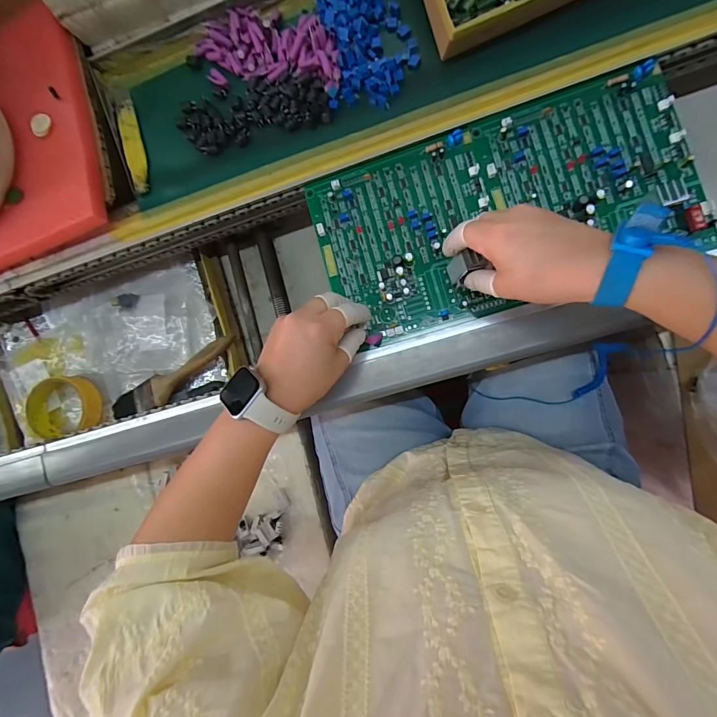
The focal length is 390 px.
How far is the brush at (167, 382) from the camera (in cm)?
50.5
